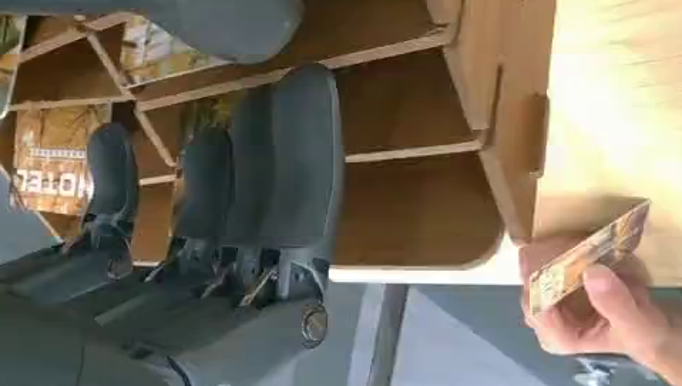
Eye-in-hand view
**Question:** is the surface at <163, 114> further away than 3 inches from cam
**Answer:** Yes.

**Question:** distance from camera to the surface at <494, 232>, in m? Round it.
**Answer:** 0.16 meters.

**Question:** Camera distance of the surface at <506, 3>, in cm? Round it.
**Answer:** 16 centimeters.

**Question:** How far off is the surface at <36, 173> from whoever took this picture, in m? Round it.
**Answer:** 0.23 meters.

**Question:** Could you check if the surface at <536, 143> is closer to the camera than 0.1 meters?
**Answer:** No.

